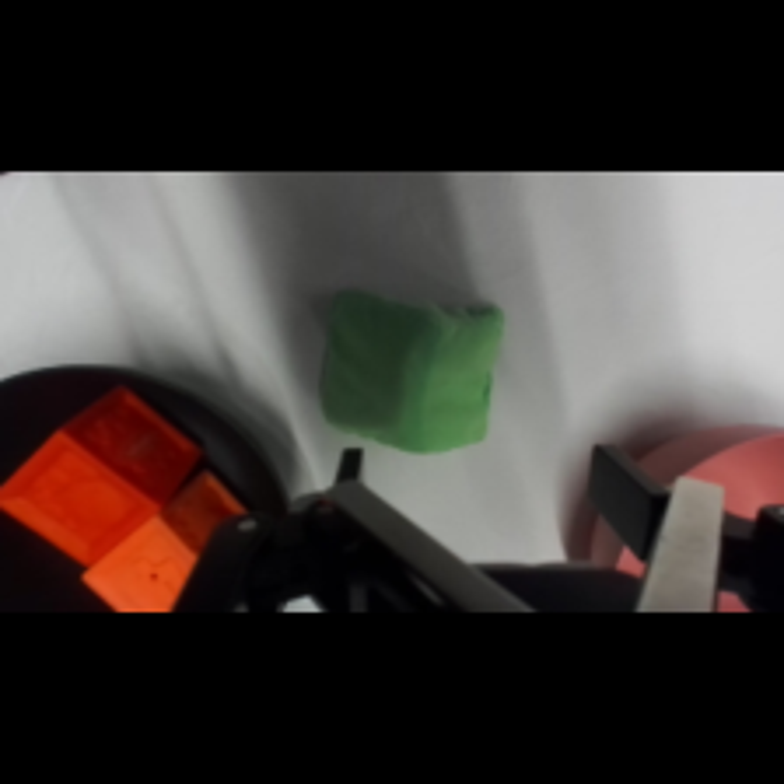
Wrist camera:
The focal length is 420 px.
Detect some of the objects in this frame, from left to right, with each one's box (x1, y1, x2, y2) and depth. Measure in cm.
- black bowl: [0, 368, 287, 612], 22.6 cm
- orange plastic block: [0, 388, 200, 567], 19.0 cm
- orange plastic block: [84, 518, 196, 612], 20.5 cm
- orange plastic block: [161, 472, 245, 553], 22.4 cm
- green bean bag: [322, 290, 504, 455], 20.6 cm
- pink bowl: [592, 427, 784, 612], 26.2 cm

